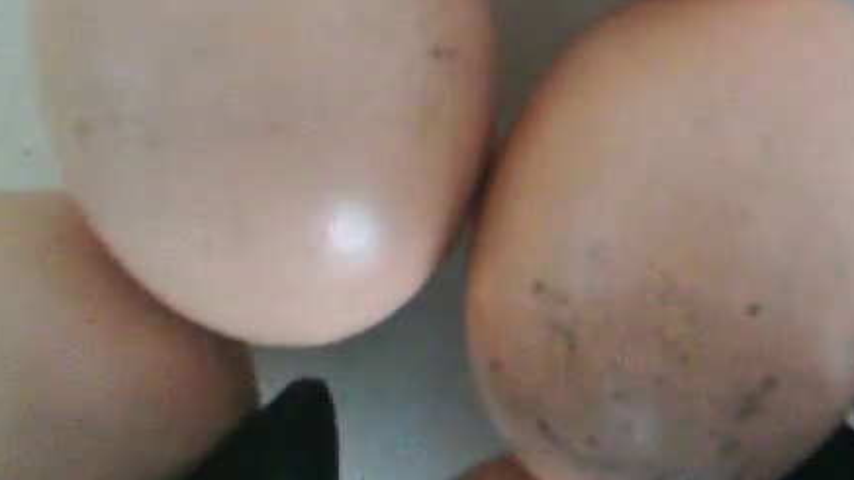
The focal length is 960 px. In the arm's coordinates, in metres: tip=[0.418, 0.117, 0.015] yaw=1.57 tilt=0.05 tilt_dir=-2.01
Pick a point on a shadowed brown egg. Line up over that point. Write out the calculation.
Shadowed brown egg: pixel (75, 396)
Going straight down, the gripper lands at: (544, 447)
Gap right in the image: about -0.043 m
Gap up in the image: about 0.022 m
Image right, in the arm's axes = (cos(yaw), sin(yaw)) = (cos(1.57), sin(1.57)) = (0.001, 1.000)
Image up, in the arm's axes = (-sin(yaw), cos(yaw)) = (-1.000, 0.001)
Move = gap right * image right + gap up * image up = -0.043 * (0.001, 1.000) + 0.022 * (-1.000, 0.001) = (-0.022, -0.043) m
New position = tip + move = (0.418, 0.117) + (-0.022, -0.043) = (0.396, 0.074) m
Distance to move = sqrt((-0.022)^2 + (-0.043)^2) = 0.048 m
Lined up before the move (within 0.02 m)? 0.048 >= 0.02, so no
